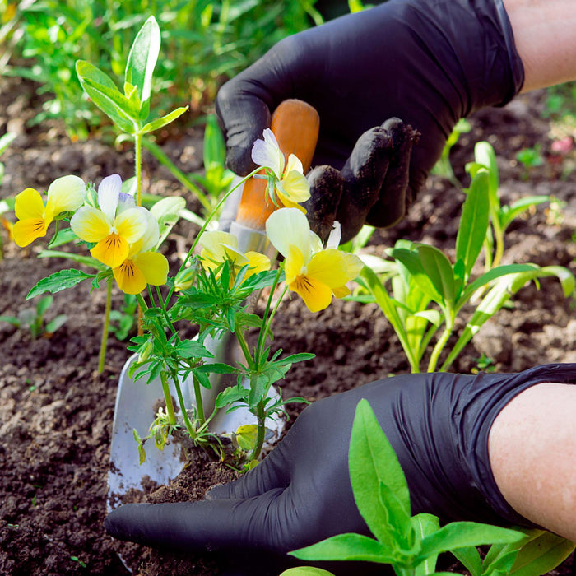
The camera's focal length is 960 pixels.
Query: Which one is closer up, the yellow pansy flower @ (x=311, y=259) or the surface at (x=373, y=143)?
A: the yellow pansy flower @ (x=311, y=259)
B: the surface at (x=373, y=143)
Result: A: the yellow pansy flower @ (x=311, y=259)
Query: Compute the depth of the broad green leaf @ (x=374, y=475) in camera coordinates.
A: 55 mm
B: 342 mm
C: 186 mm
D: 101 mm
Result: B: 342 mm
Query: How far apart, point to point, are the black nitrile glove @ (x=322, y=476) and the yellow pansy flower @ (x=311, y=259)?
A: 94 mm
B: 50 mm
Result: A: 94 mm
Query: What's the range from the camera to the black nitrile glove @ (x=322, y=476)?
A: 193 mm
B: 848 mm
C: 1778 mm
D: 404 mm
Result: D: 404 mm
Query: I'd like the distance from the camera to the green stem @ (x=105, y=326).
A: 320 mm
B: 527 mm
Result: B: 527 mm
